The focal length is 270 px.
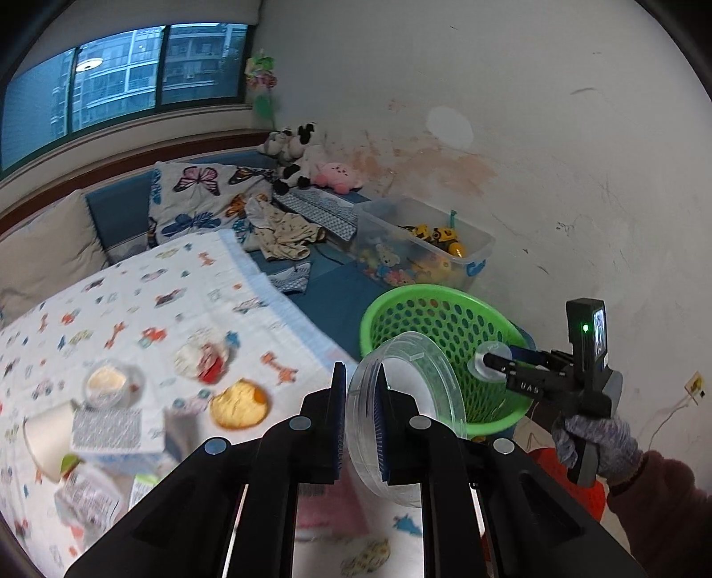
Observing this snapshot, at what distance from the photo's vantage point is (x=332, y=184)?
1172mm

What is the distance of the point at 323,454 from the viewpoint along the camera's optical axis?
0.067 meters

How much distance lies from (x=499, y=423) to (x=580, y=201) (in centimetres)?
79.3

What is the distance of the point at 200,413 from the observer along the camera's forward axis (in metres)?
0.237

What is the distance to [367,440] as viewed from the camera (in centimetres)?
11.8

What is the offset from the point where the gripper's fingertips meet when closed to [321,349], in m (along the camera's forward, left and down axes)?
(0.201, 0.041, 0.022)

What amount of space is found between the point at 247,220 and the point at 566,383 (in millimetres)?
1170

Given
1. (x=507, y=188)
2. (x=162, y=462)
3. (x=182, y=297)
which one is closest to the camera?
(x=162, y=462)

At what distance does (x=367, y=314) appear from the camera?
383 millimetres

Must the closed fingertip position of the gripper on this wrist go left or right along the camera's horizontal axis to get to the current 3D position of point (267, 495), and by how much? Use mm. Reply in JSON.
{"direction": "left", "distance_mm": 19}

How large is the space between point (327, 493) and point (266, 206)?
114.3 centimetres

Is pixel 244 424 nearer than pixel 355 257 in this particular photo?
Yes

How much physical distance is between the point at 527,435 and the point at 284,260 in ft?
4.207

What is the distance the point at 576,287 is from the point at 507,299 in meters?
0.282

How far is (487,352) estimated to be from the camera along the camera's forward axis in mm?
316

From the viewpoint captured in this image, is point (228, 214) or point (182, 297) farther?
point (228, 214)

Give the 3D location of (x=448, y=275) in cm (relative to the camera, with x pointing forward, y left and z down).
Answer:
(79.1, -28.1, -8.1)

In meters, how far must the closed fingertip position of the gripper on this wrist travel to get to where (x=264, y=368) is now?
0.201

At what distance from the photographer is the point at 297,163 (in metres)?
1.209

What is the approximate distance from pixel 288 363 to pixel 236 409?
9.2 centimetres

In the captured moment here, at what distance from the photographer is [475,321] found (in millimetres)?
460

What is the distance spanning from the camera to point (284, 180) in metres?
1.222

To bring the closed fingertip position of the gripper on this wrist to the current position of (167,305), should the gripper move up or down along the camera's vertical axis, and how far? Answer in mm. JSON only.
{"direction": "up", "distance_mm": 31}

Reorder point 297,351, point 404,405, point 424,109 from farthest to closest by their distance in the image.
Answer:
point 424,109 → point 297,351 → point 404,405

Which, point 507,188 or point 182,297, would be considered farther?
point 507,188

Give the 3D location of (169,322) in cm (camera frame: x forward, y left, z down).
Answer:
(32.3, 26.1, 2.8)

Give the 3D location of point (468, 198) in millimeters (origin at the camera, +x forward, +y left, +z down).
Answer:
(898, -420, -385)
